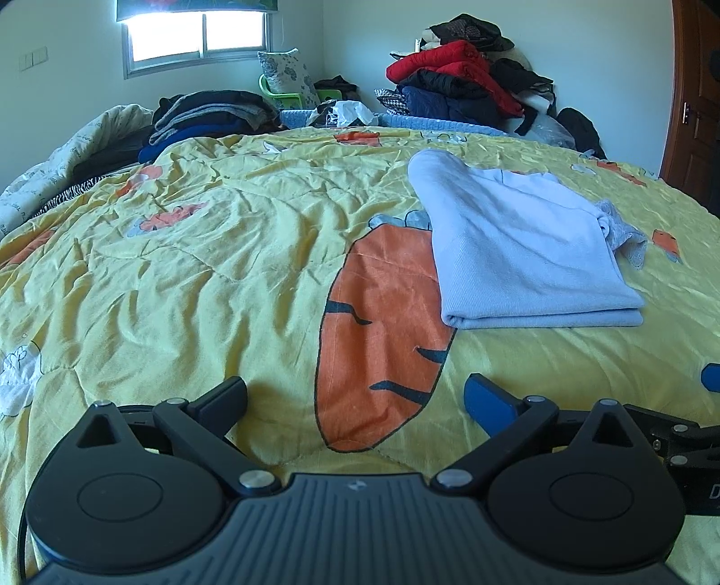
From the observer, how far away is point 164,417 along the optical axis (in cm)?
7.6

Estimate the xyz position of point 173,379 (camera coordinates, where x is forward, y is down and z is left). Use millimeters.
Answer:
(147, 40, 91)

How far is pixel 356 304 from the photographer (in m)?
0.193

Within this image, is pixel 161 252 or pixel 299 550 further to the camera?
pixel 161 252

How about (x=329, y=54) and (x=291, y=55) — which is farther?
(x=329, y=54)

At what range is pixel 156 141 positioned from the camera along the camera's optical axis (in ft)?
1.980

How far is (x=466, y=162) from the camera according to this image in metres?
0.470

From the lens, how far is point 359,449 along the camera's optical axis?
125 millimetres

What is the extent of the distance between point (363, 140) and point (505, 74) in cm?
133.4

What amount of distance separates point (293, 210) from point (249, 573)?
0.292 metres

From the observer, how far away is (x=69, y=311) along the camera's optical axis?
0.181 m

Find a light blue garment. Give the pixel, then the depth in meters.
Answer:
(522, 252), 0.200 meters

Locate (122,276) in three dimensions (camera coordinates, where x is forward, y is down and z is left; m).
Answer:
(0.223, -0.018, 0.189)

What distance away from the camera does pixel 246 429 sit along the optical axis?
13.0cm

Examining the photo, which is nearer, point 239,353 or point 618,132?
point 239,353

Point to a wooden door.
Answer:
[693,103]

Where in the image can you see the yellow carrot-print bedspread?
(203, 270)

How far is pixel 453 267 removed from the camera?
19.0 cm

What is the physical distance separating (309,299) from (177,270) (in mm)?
111

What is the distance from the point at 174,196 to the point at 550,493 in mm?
438
